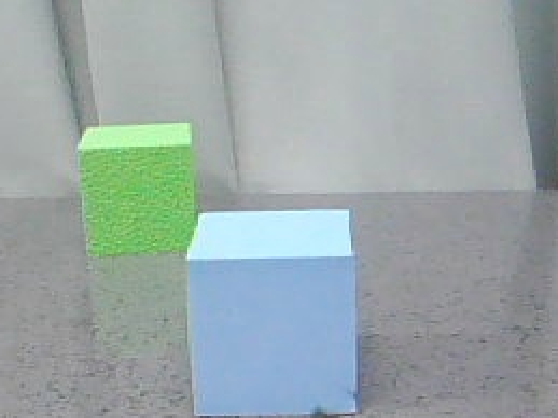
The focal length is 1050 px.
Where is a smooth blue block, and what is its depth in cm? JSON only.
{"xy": [274, 311], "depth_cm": 37.3}
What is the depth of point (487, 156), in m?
0.692
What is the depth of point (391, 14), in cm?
67.2
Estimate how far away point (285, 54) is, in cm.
69.1
